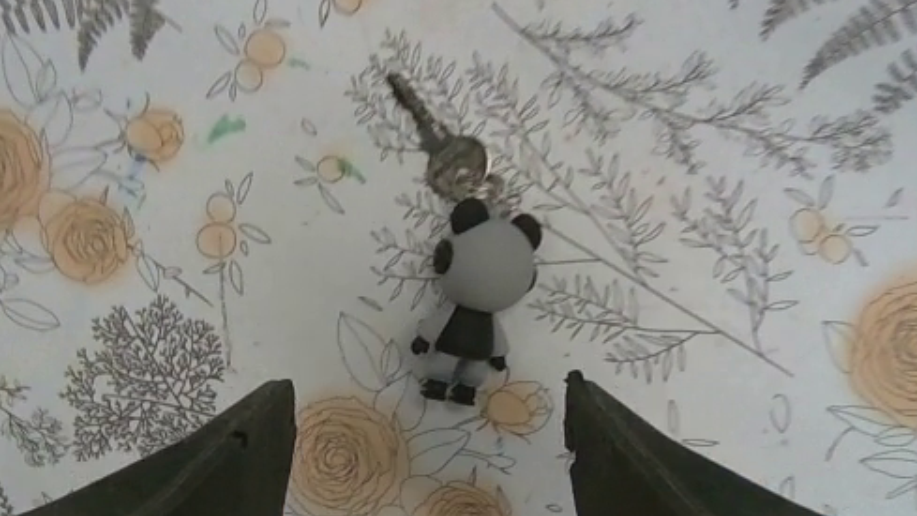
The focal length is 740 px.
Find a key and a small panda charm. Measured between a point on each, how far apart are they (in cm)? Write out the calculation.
Key: at (458, 160), depth ≈ 21.9 cm
Small panda charm: at (486, 258), depth ≈ 20.0 cm
Difference in the image plane ≈ 3.1 cm
Depth difference = 21.9 − 20.0 = 1.9 cm
Straight-line distance = √(difference in the image plane² + depth difference²) = √(3.1² + 1.9²) = 3.6 cm
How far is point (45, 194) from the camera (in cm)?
23.4
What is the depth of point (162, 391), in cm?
23.0
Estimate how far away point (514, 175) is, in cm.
21.9
